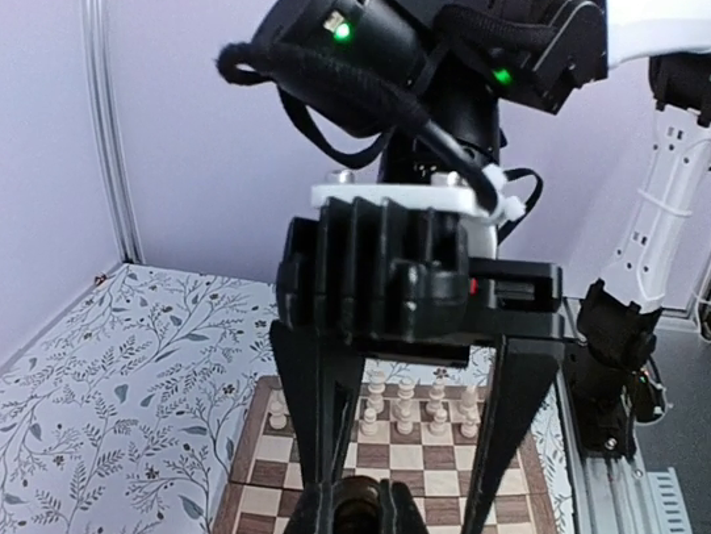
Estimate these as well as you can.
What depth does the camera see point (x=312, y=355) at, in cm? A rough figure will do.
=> 16 cm
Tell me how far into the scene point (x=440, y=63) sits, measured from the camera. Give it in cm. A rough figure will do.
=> 19 cm
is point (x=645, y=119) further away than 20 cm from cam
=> yes
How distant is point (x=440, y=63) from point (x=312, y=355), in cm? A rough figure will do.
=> 14 cm
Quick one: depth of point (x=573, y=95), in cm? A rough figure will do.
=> 53 cm
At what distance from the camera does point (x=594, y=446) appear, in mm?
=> 401 mm
